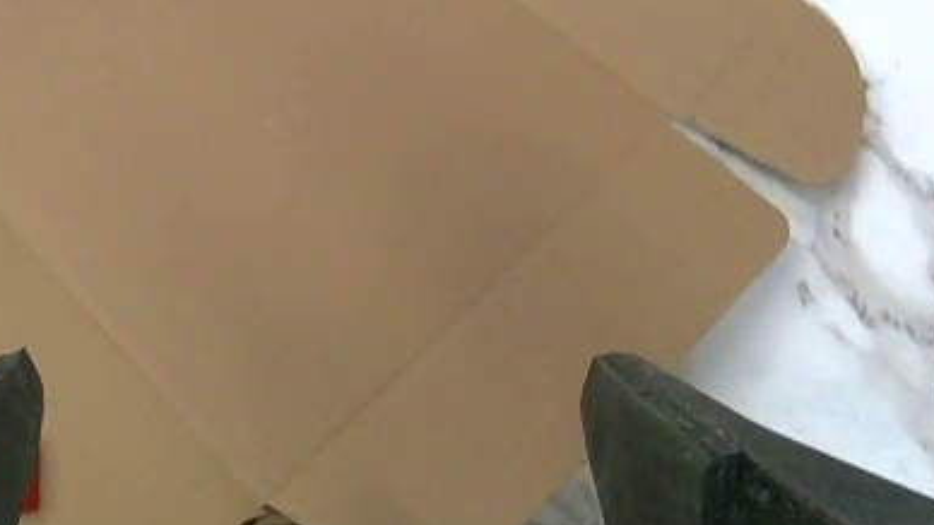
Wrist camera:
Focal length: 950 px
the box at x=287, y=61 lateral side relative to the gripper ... Left
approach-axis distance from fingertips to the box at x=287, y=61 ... 18.1 centimetres
